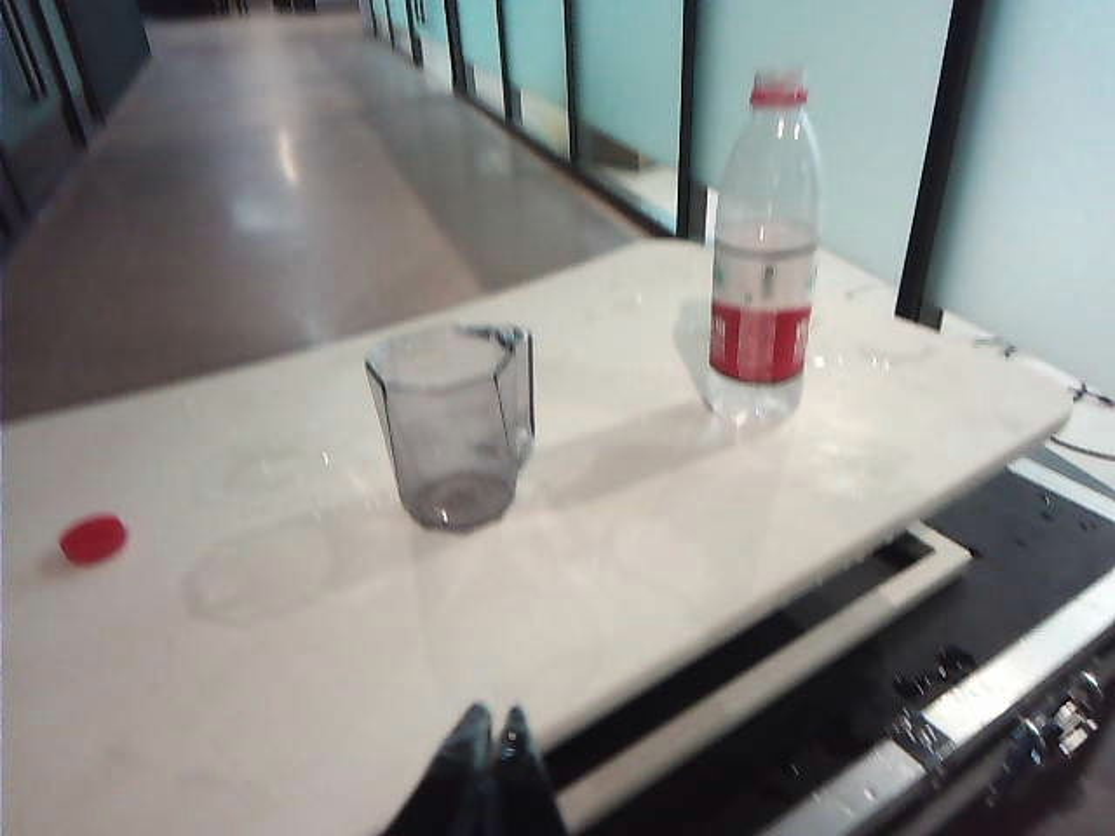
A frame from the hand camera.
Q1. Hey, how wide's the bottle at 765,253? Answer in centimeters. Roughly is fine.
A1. 6

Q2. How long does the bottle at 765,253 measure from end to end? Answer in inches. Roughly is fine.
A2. 9

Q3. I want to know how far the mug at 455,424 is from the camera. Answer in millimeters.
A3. 415

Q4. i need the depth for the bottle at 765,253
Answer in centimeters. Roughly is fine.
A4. 48

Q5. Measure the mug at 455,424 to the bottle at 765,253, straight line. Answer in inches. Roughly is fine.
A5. 8

